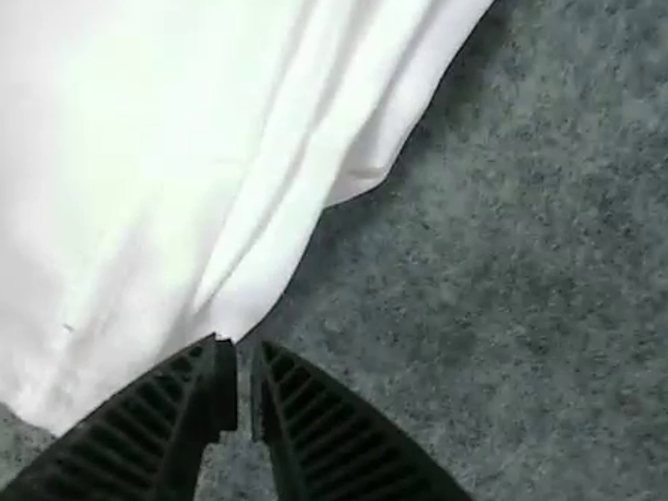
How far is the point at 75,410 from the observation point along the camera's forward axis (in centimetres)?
15.6

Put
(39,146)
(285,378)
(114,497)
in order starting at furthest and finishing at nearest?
1. (39,146)
2. (285,378)
3. (114,497)

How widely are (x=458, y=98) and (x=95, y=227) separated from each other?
0.085m

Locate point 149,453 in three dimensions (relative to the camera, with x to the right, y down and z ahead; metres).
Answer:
(-0.027, 0.030, 0.097)

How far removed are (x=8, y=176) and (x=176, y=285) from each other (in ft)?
0.147

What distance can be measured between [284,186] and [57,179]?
0.051 meters

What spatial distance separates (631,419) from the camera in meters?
0.178

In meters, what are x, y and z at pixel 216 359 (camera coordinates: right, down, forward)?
(-0.022, 0.020, 0.125)

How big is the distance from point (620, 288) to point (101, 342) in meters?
0.122

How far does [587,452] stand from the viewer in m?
0.180

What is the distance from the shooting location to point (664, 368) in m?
0.175

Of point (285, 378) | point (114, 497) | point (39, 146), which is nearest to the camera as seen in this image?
point (114, 497)

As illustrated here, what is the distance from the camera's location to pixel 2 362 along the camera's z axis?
0.515 ft

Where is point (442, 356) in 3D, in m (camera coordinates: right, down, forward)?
(0.026, 0.026, 0.168)

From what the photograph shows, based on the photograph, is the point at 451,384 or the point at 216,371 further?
the point at 451,384

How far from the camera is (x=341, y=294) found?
0.161 meters

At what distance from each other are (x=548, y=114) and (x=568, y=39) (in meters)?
0.016

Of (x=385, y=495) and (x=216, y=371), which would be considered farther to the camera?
(x=216, y=371)

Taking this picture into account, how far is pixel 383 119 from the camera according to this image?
15.0 centimetres

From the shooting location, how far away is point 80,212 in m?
0.150

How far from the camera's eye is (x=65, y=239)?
0.493 ft

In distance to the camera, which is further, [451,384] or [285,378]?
[451,384]

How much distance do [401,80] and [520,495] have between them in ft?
0.364
